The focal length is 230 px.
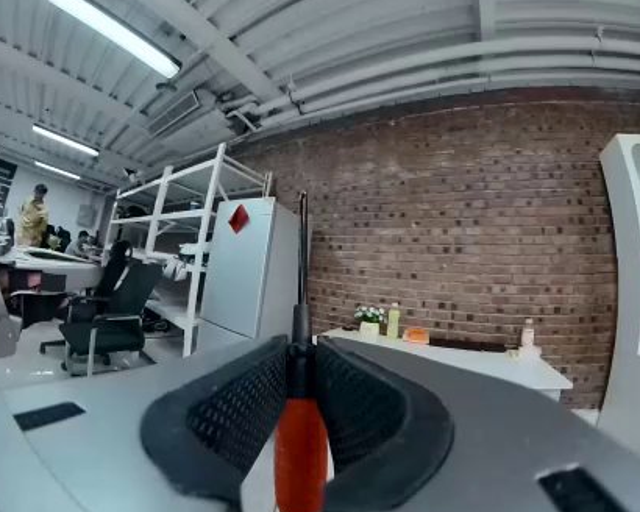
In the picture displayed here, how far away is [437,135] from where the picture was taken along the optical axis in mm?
1502

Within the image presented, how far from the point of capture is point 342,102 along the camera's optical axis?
168.1cm

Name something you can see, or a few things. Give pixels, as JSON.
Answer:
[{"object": "screwdriver", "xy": [298, 451]}]

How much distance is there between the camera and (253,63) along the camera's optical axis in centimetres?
167.8

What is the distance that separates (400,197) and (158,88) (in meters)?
2.23

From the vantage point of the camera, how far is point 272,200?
136.8 centimetres

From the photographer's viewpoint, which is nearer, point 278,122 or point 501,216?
point 501,216

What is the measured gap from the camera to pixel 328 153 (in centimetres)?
194.3

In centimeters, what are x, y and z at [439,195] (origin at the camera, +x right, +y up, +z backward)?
(81.2, 38.9, -147.5)

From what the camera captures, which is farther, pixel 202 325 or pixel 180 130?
pixel 180 130

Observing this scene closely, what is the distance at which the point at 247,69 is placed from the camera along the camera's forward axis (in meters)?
1.65

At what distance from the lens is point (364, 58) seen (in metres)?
1.60

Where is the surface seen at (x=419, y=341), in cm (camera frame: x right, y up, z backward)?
(58.7, -51.2, -134.3)

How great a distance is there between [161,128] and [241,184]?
5.041ft

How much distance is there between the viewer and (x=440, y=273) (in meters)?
1.43

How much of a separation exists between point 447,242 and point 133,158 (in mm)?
5547

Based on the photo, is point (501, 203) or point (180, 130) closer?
point (501, 203)

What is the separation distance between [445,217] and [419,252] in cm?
28.6
